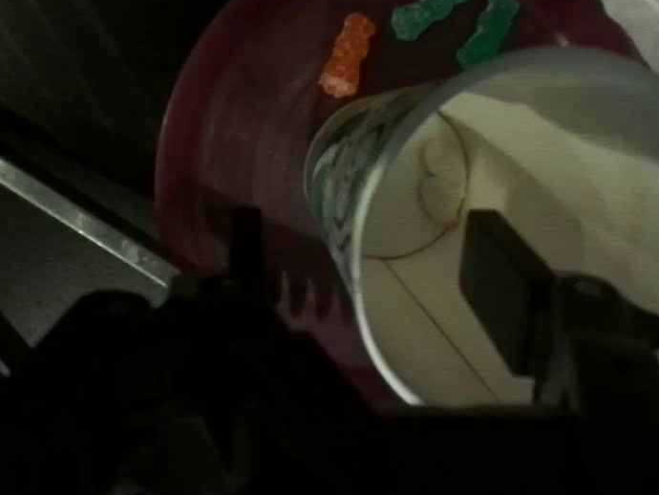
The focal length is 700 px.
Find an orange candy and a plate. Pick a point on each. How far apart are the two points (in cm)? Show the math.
Orange candy: at (347, 53), depth ≈ 24.9 cm
Plate: at (240, 111), depth ≈ 25.5 cm
Gap across the image ≈ 4.3 cm
Depth gap = 25.5 - 24.9 = 0.6 cm
Straight-line distance = sqrt(gap across the image^2 + depth gap^2) = sqrt(4.3^2 + 0.6^2) = 4.3 cm
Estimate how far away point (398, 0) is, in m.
0.253
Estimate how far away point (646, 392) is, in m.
0.090
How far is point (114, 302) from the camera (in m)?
0.116
